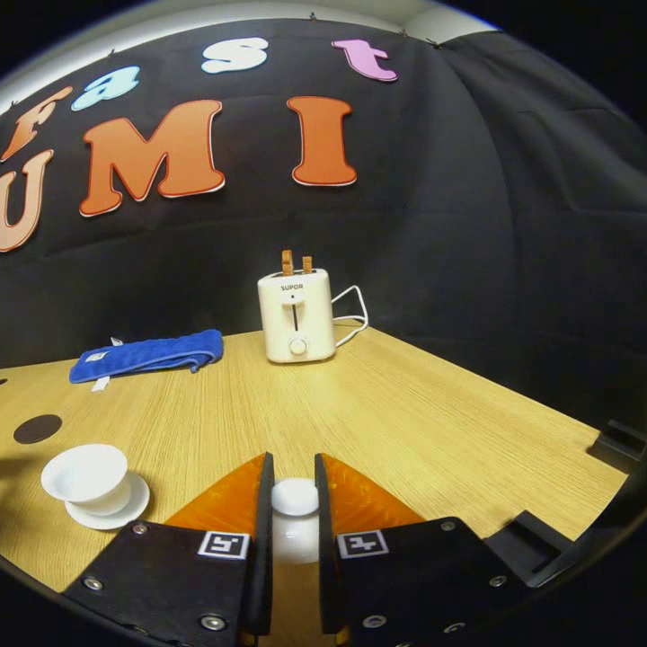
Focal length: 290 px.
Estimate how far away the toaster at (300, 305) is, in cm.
50.1
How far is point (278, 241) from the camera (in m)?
0.691
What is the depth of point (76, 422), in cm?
32.7
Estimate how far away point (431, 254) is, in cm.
70.1
